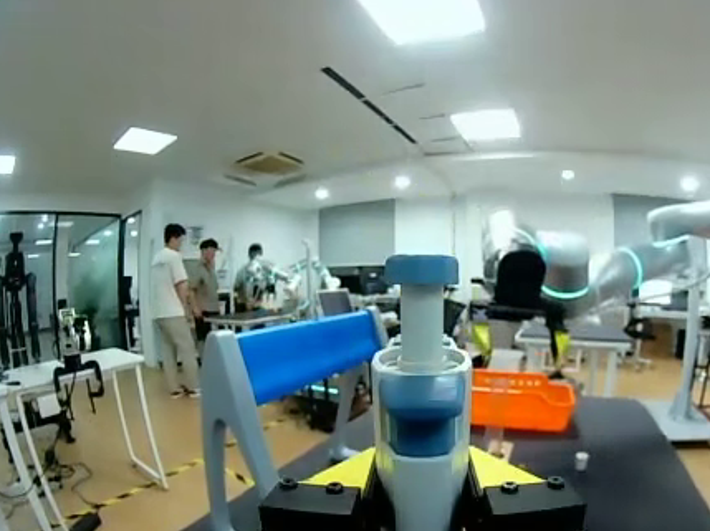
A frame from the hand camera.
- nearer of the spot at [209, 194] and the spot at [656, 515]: the spot at [656, 515]
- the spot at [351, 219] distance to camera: 6.6 metres
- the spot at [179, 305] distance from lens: 3.1 metres
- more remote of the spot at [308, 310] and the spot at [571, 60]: the spot at [308, 310]
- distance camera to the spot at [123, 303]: 4.8 metres
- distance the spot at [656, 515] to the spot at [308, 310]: 3.0 metres
